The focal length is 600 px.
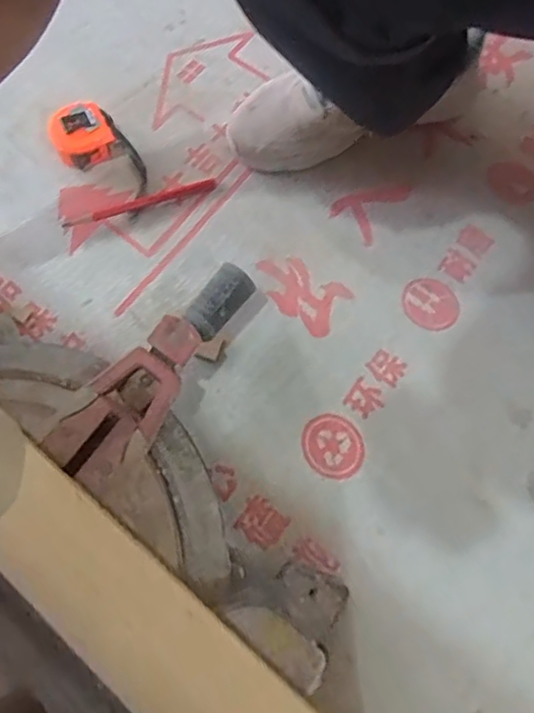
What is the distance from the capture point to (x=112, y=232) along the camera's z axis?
1.908 ft

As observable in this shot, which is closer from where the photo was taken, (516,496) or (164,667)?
(164,667)

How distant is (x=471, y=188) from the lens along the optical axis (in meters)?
0.656

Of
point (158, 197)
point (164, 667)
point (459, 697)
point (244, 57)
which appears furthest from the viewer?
point (244, 57)

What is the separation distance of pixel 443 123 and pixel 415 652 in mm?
502

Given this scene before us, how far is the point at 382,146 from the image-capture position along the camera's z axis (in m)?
0.650

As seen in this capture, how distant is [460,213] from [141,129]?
1.150ft

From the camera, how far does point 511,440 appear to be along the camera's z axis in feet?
1.910

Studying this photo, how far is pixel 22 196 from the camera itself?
579 millimetres

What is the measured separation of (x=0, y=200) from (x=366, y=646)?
51.0 centimetres

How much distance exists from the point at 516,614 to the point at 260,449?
224 millimetres

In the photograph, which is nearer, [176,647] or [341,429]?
[176,647]

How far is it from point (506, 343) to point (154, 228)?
1.154 feet

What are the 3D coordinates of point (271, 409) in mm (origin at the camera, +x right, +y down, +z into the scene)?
(0, 41, 569)

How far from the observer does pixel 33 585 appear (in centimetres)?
39.6

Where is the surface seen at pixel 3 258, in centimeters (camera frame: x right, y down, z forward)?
(-26.4, -9.8, 56.1)

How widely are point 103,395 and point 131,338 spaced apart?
92 mm

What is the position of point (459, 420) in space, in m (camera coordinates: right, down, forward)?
(0.163, 0.047, 0.582)

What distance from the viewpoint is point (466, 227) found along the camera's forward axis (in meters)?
0.640

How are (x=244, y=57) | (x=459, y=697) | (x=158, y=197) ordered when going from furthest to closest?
(x=244, y=57) → (x=158, y=197) → (x=459, y=697)

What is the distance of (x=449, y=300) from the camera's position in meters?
0.613

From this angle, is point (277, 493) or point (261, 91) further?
point (261, 91)

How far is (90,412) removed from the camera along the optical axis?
47.5cm
